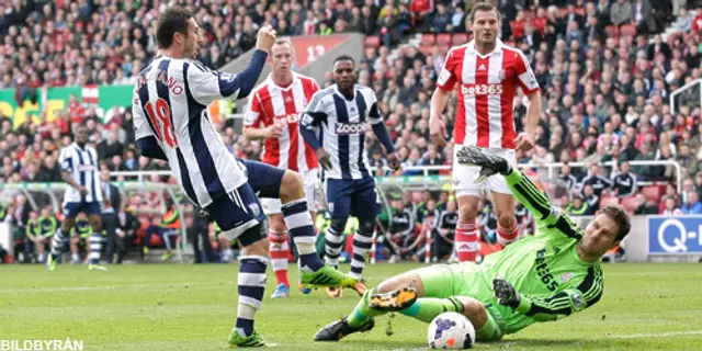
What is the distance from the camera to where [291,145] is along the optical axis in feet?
50.7

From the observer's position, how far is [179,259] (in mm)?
26781

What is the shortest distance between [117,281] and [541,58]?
12226 mm

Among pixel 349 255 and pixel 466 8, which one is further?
pixel 466 8

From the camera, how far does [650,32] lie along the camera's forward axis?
2897 centimetres

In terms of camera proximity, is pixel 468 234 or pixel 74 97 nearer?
pixel 468 234

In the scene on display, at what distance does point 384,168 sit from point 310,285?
1606cm

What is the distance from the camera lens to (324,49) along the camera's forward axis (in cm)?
3369

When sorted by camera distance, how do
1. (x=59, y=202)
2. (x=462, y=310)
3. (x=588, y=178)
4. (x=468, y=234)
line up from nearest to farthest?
(x=462, y=310), (x=468, y=234), (x=588, y=178), (x=59, y=202)

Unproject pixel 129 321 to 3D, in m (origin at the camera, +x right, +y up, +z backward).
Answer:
(-1.83, -1.21, -11.23)

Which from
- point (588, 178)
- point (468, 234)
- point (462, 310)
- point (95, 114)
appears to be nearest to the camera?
point (462, 310)

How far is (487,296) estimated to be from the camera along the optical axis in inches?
345

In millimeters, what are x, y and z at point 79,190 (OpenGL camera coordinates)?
(-4626, -252, -23141)

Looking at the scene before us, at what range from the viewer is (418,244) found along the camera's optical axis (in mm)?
24781

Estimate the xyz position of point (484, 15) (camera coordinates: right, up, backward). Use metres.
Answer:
(1.25, 1.50, -12.78)

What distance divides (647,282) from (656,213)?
7130 mm

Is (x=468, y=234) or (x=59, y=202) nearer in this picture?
(x=468, y=234)

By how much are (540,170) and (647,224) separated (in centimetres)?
263

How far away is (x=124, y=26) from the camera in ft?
123

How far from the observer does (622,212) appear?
8703 millimetres

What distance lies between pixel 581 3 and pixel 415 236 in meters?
8.07

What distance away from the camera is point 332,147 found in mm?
15133

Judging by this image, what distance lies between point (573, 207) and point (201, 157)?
1516 centimetres
